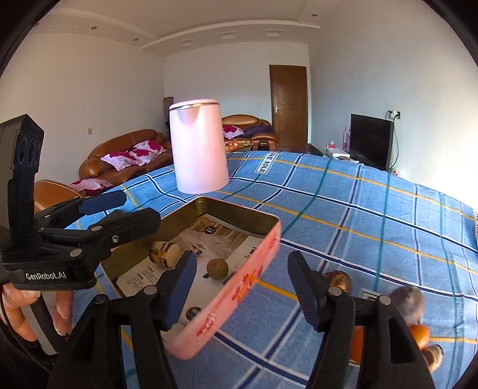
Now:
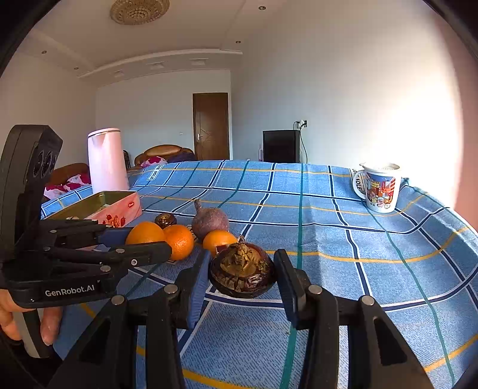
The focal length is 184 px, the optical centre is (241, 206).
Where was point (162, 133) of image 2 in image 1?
[238, 102]
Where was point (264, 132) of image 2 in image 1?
[353, 116]
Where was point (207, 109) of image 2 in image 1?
[285, 82]
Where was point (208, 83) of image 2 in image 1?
[285, 55]
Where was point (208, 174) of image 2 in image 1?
[345, 181]
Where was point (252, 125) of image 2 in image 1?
[335, 104]
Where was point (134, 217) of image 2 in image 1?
[272, 257]
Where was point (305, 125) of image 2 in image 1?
[398, 116]
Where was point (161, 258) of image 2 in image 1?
moved
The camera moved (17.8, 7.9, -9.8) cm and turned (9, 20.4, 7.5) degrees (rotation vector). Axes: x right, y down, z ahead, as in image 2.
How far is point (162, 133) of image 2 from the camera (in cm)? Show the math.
Match in image 1: (238, 102)
Lens distortion: too large to triangulate
Estimated depth ≈ 384.3 cm
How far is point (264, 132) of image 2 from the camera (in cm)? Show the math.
Match in image 1: (353, 116)
Lens distortion: too large to triangulate
Estimated depth ≈ 212.7 cm
